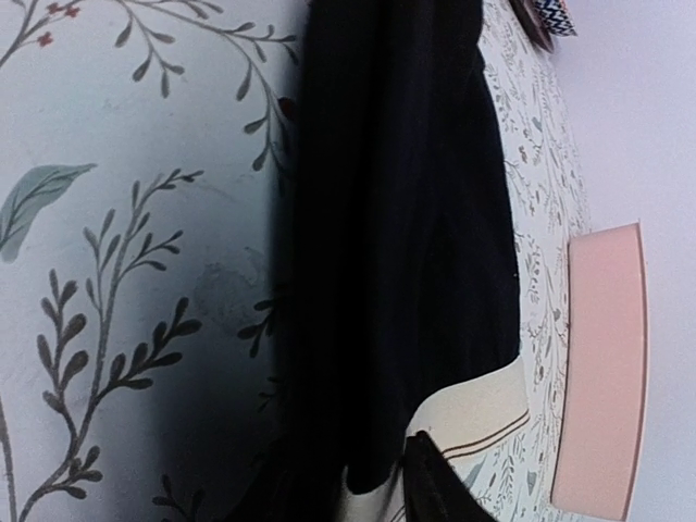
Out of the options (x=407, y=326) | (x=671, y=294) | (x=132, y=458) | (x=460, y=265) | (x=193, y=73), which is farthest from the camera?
(x=671, y=294)

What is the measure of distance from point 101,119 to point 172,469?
84 mm

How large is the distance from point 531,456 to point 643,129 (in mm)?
506

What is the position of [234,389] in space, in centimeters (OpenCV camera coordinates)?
(-2.9, 3.3, 8.6)

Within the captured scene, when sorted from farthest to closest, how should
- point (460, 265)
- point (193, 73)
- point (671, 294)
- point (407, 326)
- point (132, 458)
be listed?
point (671, 294) → point (460, 265) → point (407, 326) → point (193, 73) → point (132, 458)

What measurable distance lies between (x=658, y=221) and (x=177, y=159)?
604 millimetres

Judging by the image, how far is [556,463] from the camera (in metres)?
0.284

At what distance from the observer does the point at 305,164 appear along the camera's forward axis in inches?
4.24

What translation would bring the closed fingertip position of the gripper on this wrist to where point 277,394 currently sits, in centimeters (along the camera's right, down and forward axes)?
(-2.1, -1.5, 0.2)

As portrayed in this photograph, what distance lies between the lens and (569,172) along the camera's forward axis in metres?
0.415

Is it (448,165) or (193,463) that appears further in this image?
(448,165)

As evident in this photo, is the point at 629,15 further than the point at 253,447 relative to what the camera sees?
Yes

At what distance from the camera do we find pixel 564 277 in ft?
1.065

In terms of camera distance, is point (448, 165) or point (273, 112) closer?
point (273, 112)

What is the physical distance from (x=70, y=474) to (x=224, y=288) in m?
0.059

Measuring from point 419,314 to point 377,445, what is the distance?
50 mm

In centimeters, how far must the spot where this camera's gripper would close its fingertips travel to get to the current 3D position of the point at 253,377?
3.4

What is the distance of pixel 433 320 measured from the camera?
0.442ft

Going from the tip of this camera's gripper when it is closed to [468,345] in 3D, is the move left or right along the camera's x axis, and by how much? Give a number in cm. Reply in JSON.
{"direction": "right", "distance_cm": 4.9}

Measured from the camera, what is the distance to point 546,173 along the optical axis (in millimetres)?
318

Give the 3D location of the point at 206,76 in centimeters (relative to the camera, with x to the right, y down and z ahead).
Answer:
(-4.0, -5.0, 8.9)

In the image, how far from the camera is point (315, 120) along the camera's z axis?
111 mm

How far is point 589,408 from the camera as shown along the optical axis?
0.275m

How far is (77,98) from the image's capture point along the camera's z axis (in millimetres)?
64

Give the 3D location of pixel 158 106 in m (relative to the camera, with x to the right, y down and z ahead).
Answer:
(-0.048, -0.038, 0.079)

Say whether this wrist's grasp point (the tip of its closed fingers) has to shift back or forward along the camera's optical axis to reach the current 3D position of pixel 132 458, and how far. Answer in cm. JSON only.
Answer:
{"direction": "back", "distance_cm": 2.8}

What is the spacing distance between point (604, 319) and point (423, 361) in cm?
26.8
